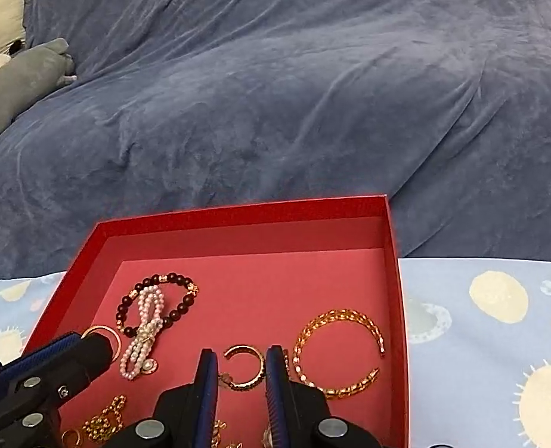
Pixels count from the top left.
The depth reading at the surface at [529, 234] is 59.7 cm.
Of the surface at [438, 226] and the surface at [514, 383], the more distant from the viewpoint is the surface at [438, 226].
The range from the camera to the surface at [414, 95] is 57.1 cm.
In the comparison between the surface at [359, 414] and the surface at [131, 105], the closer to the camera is the surface at [359, 414].
